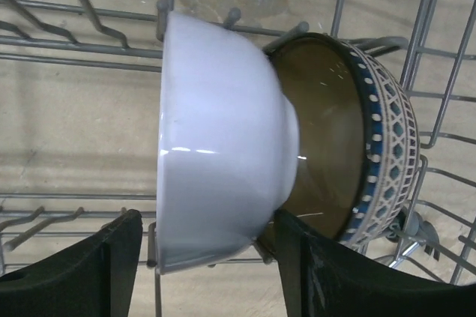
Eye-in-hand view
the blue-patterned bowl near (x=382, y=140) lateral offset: 0.064m right
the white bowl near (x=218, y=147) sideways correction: 0.004m right
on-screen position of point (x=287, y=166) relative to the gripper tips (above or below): above
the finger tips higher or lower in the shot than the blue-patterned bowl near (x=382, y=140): lower
